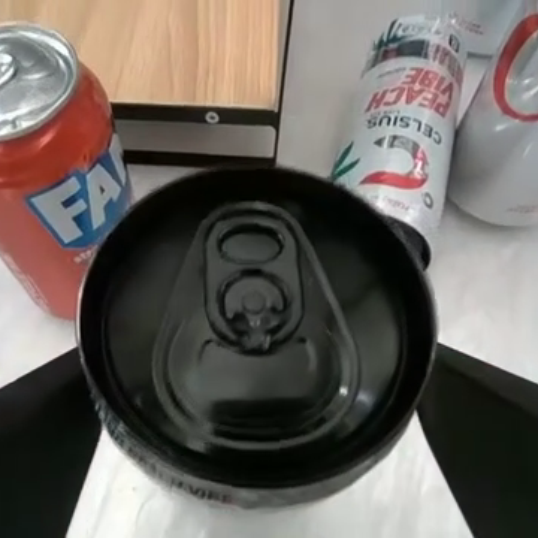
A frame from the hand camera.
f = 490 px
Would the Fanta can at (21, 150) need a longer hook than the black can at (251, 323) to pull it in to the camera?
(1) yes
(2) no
(1) yes

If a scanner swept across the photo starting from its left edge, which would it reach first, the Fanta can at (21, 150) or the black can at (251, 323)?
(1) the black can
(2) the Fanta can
(2) the Fanta can

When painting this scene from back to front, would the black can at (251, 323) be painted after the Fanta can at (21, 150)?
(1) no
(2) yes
(2) yes

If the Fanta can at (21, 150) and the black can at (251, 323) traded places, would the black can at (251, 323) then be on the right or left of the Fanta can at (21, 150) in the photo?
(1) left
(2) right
(1) left

